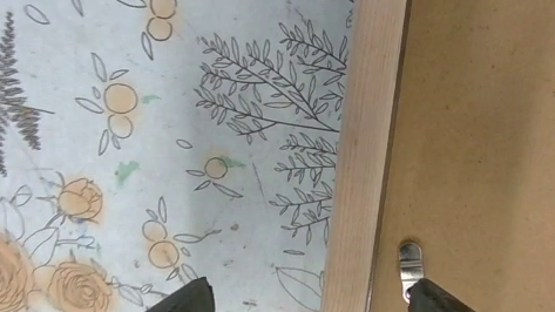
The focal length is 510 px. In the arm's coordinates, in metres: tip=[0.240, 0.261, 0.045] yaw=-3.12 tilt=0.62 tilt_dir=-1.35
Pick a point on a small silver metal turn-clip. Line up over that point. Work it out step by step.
Small silver metal turn-clip: pixel (408, 252)
Going straight down, the gripper lands at: (321, 262)
Offset right in the picture ~ 0.029 m
Offset up in the picture ~ 0.000 m
Picture right, in the arm's axes = (cos(yaw), sin(yaw)) = (cos(-3.12), sin(-3.12)) = (-1.000, -0.022)
Picture up, in the arm's axes = (-sin(yaw), cos(yaw)) = (0.022, -1.000)
Move = offset right * picture right + offset up * picture up = 0.029 * (-1.000, -0.022) + 0.000 * (0.022, -1.000) = (-0.029, -0.001) m
Goal = tip + move = (0.240, 0.261) + (-0.029, -0.001) = (0.211, 0.260) m
Length of the move = sqrt((-0.029)**2 + (-0.001)**2) = 0.029 m
Lined up already (within 0.02 m)? 0.029 >= 0.02, so no
